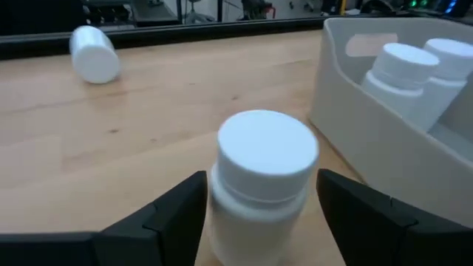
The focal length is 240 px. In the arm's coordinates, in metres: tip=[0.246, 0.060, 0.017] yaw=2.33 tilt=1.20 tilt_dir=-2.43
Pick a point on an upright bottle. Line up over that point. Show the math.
Upright bottle: pixel (263, 181)
Where the gripper would land: (260, 177)
Gap right in the image: about -0.005 m
Gap up in the image: about -0.023 m
Image right, in the arm's axes = (cos(yaw), sin(yaw)) = (cos(2.33), sin(2.33)) = (-0.688, 0.725)
Image up, in the arm's axes = (-sin(yaw), cos(yaw)) = (-0.725, -0.688)
Move = gap right * image right + gap up * image up = -0.005 * (-0.688, 0.725) + (-0.023) * (-0.725, -0.688) = (0.020, 0.012) m
Target = tip + move = (0.246, 0.060) + (0.020, 0.012) = (0.266, 0.072) m
Length of the move = sqrt(0.020^2 + 0.012^2) = 0.023 m
Lined up to begin with (within 0.02 m)? 0.023 >= 0.02, so no
